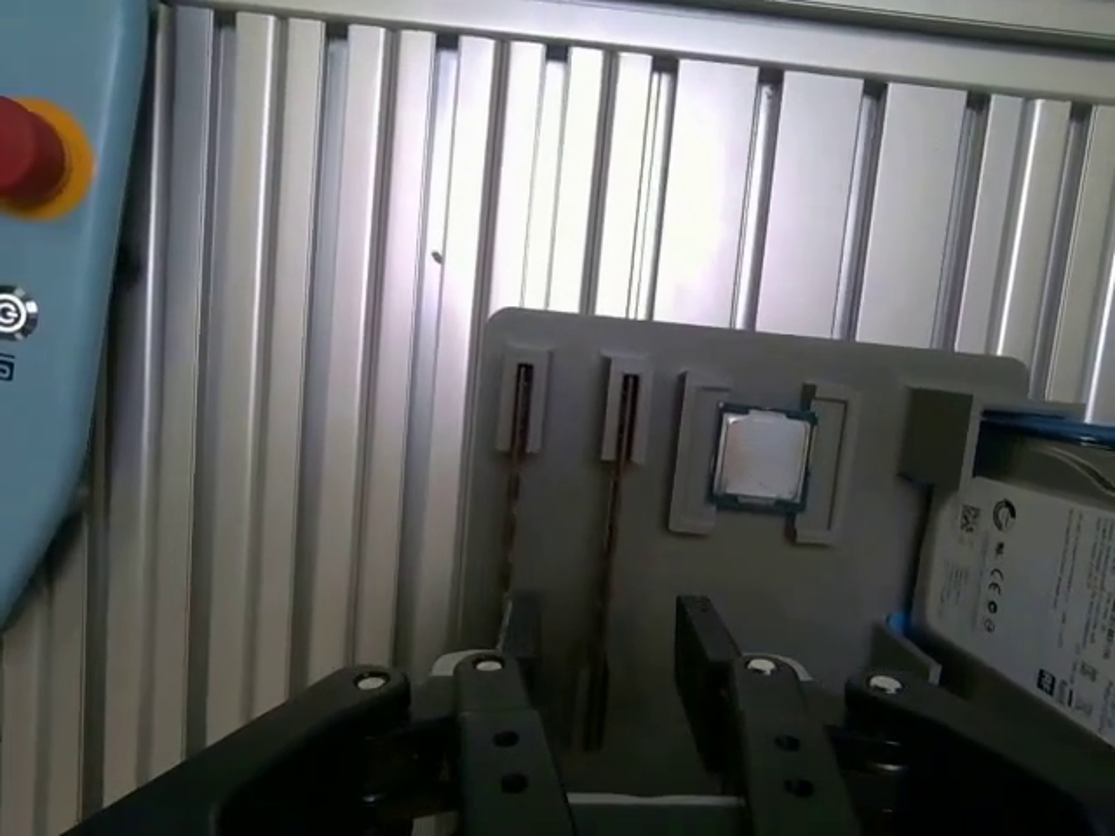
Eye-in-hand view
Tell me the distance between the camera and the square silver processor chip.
about 24.6 cm
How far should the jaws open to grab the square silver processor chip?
about 3.3 cm
